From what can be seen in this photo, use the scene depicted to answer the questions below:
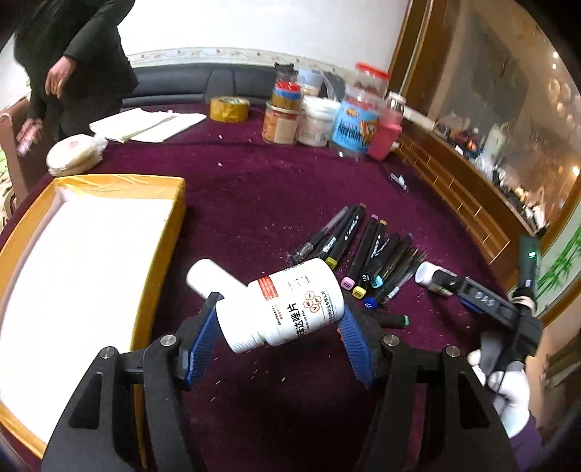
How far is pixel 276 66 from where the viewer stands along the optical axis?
125.7cm

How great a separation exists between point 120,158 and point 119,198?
148 mm

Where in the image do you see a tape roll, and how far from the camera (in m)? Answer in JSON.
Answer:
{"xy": [229, 108], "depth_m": 0.490}

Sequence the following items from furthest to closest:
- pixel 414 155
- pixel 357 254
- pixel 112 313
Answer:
pixel 414 155 → pixel 357 254 → pixel 112 313

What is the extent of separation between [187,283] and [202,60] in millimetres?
1707

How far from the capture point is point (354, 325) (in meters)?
0.087

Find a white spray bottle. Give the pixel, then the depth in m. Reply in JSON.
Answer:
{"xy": [209, 278], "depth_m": 0.182}

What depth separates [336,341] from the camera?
7.47 inches

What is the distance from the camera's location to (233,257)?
23.4cm

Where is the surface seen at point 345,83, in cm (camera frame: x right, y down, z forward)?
(50.0, -117.4, 134.9)

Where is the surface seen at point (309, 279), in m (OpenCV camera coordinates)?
(0.014, 0.018, 0.100)

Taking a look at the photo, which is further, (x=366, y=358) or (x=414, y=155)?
(x=414, y=155)

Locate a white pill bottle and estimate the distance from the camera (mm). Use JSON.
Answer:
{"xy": [281, 305], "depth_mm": 94}

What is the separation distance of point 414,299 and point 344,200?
0.631 ft

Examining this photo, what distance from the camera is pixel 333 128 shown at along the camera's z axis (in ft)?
1.526

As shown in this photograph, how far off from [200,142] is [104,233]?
0.906ft

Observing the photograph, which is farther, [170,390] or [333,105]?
[333,105]

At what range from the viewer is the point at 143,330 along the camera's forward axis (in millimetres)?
136

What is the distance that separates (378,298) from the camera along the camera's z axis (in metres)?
0.218

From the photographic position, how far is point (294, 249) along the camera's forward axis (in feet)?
0.852
